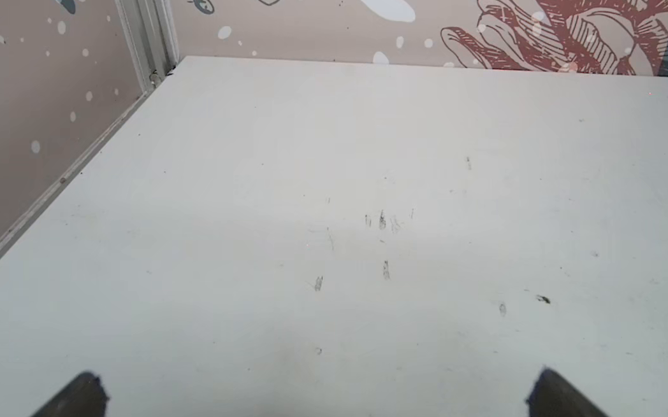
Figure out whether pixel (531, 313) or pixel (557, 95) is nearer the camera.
Pixel (531, 313)
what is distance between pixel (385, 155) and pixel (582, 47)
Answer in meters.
Around 0.269 m
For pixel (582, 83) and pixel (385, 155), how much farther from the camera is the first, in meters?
Around 0.071 m
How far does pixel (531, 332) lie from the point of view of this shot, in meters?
Around 0.232 m
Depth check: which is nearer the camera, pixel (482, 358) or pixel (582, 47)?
Pixel (482, 358)
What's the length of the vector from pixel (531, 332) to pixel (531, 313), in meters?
Around 0.011 m
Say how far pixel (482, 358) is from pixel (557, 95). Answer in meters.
Around 0.266 m
